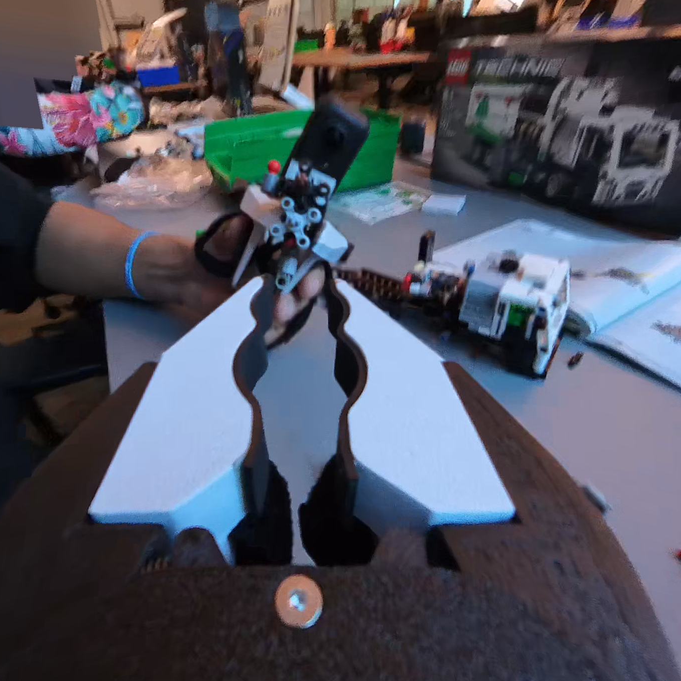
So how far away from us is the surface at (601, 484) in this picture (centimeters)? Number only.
24.6
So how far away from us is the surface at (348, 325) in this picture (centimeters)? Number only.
10.8
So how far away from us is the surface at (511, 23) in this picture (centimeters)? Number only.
141.6
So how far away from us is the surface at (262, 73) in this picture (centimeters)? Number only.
127.2
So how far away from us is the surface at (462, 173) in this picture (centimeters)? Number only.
64.7
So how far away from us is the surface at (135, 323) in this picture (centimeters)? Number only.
37.9
